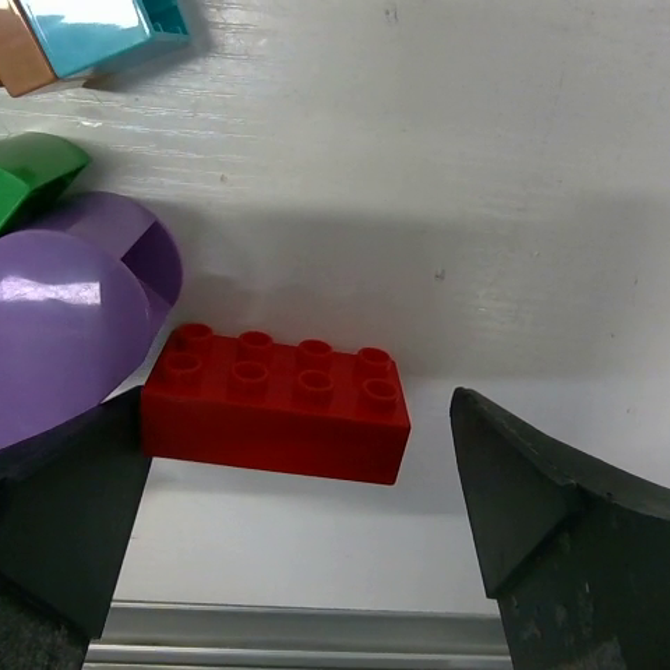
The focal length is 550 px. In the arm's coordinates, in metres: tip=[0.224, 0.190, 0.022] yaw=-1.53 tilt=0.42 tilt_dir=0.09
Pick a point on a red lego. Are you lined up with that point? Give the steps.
Red lego: at (247, 401)
Spot straight below the gripper: (301, 401)
Offset right in the picture ≈ -0.010 m
Offset up in the picture ≈ 0.013 m
Picture right, in the arm's axes = (cos(yaw), sin(yaw)) = (cos(-1.53), sin(-1.53)) = (0.041, -0.999)
Picture up, in the arm's axes = (-sin(yaw), cos(yaw)) = (0.999, 0.041)
Move = offset right × picture right + offset up × picture up = -0.010 × (0.041, -0.999) + 0.013 × (0.999, 0.041) = (0.013, 0.011) m
Target = tip + move = (0.224, 0.190) + (0.013, 0.011) = (0.237, 0.201) m
Length of the move = √(0.013² + 0.011²) = 0.017 m
Lined up (within 0.02 m)? 0.017 < 0.02, so yes
